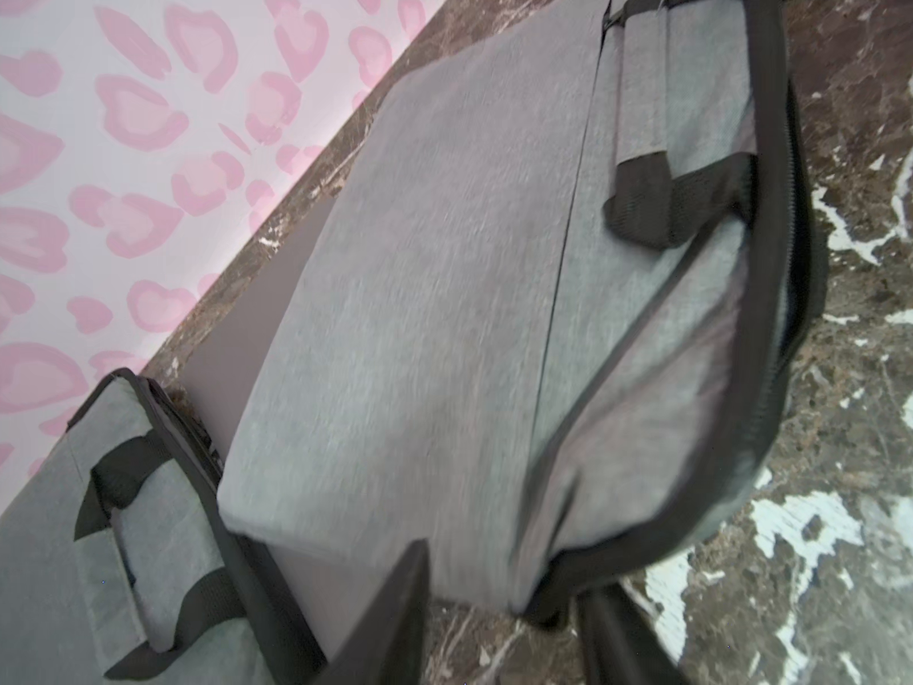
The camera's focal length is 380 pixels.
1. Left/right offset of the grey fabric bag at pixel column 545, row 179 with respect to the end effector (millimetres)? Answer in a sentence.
The lateral offset of the grey fabric bag at pixel column 545, row 179 from the gripper fingertips is 20 millimeters right.
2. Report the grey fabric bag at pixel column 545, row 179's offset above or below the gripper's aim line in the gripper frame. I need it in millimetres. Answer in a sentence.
In the tool frame, the up-or-down offset from the tool line to the grey fabric bag at pixel column 545, row 179 is 71 millimeters up.
